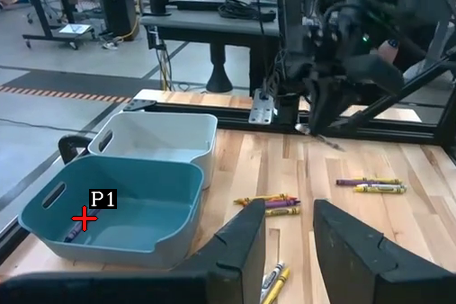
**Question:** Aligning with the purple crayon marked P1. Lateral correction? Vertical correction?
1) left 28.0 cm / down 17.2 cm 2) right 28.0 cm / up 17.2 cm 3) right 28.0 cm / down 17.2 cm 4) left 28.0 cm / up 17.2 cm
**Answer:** 1) left 28.0 cm / down 17.2 cm

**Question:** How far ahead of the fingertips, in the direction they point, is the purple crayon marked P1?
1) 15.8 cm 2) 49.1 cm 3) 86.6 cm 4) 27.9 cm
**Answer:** 4) 27.9 cm

